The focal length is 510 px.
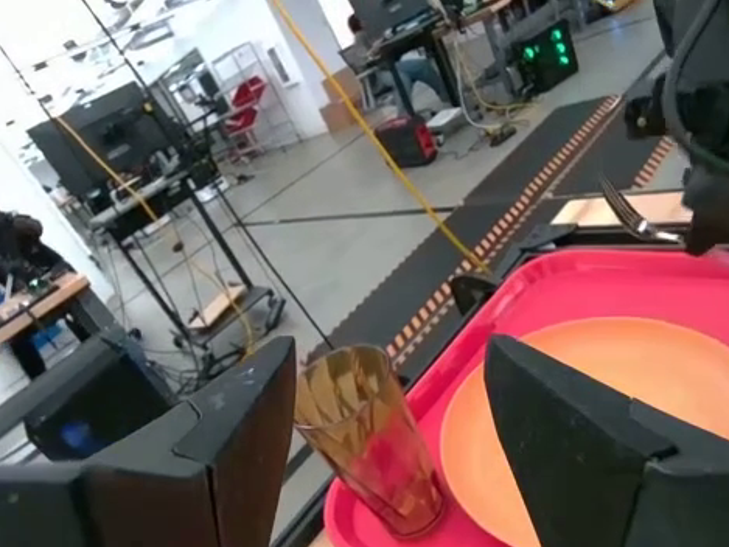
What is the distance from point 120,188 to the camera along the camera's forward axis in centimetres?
260.7

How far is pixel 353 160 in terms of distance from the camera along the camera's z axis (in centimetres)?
579.6

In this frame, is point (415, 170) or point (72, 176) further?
point (415, 170)

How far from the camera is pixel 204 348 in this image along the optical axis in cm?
289.7

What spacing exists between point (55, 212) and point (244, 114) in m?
2.745

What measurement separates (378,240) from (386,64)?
2.218 meters

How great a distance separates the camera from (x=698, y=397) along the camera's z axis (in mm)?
414

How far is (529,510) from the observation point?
0.290 ft

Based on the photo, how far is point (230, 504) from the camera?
0.065 metres

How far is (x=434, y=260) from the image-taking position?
9.663 ft

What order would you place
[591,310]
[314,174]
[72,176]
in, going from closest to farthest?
[591,310] < [72,176] < [314,174]

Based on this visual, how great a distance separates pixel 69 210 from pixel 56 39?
1.503 meters

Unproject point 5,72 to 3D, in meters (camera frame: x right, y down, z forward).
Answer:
(-2.678, -1.502, 3.627)

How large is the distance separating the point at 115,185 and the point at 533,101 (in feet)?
12.663

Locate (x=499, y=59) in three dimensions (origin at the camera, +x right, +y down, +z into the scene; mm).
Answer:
(1314, -2088, 4968)

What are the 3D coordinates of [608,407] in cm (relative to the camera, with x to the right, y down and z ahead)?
(3.5, 1.9, 7.2)

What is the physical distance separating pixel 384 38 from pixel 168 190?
3.031 meters

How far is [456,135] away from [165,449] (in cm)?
524.2

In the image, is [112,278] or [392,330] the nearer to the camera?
[392,330]

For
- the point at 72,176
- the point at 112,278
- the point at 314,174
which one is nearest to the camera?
the point at 72,176

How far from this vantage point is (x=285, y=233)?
15.478ft

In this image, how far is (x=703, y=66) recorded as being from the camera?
0.283 meters
